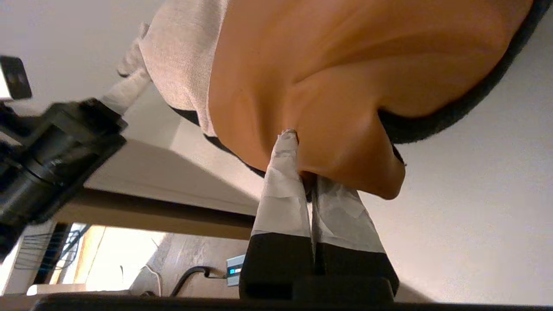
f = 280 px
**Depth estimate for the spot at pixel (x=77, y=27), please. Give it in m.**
0.448 m.

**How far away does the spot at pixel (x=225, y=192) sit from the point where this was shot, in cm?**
71.4 cm.

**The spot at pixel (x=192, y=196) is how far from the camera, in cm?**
66.6 cm.

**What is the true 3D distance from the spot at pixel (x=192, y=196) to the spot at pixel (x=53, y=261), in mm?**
2590 mm.

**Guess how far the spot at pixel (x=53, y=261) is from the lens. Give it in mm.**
2397 mm.

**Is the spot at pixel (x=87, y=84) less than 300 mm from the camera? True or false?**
False.

